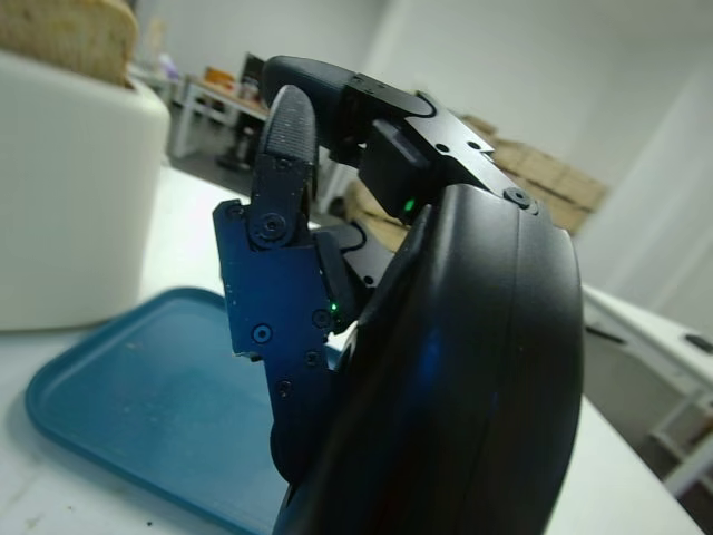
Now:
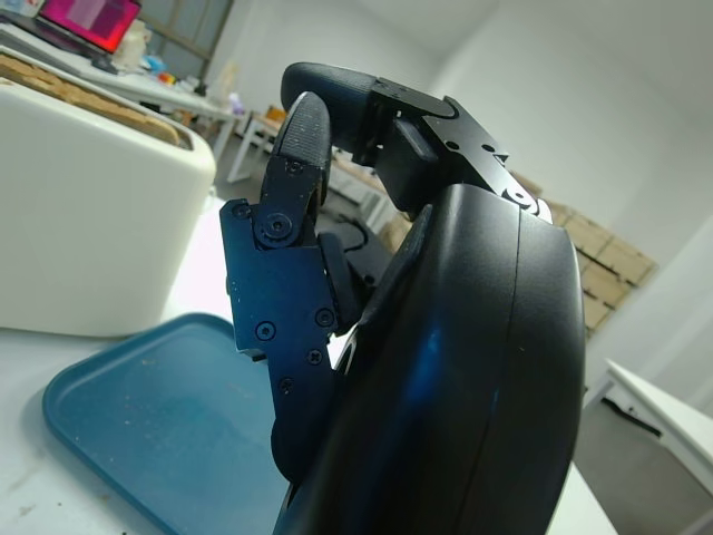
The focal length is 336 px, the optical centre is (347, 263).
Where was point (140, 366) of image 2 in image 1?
[127, 350]
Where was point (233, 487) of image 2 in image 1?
[255, 453]
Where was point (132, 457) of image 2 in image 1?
[140, 444]
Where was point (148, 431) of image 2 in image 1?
[152, 415]
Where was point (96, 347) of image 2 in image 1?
[72, 337]
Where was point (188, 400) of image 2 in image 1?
[189, 377]
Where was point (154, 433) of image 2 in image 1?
[159, 415]
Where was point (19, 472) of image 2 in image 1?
[16, 482]
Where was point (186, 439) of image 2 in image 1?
[195, 416]
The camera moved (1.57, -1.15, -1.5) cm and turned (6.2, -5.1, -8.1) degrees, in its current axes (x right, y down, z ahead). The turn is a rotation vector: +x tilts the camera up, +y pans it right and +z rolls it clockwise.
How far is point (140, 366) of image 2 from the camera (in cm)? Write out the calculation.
Match in image 1: (127, 350)
Lens distortion: small
Without the rotation = (127, 350) rotated by (-6.2, 5.1, 8.1) degrees = (150, 355)
Parallax in y = 355 - 366 = -11 px
Pixels from centre = 355 - 263 = 92 px
Depth = (focal length * move down - pixels from centre * move ahead) / parallax = (336 * (-1.15) - 92 * (-1.5)) / (-11) = (-386.4 - (-138)) / (-11) = -248.4 / (-11) = 22.6 cm
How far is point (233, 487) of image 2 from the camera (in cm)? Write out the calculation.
Match in image 1: (255, 453)
Lens distortion: small
Without the rotation = (255, 453) rotated by (-6.2, 5.1, 8.1) degrees = (252, 485)
Parallax in x = 252 - 233 = 19 px
Pixels from centre = 252 - 347 = -95 px
Depth = (focal length * move right - pixels from centre * move ahead) / parallax = (336 * 1.57 - (-95) * (-1.5)) / 19 = (527.52 - 142.5) / 19 = 385.02 / 19 = 20.3 cm
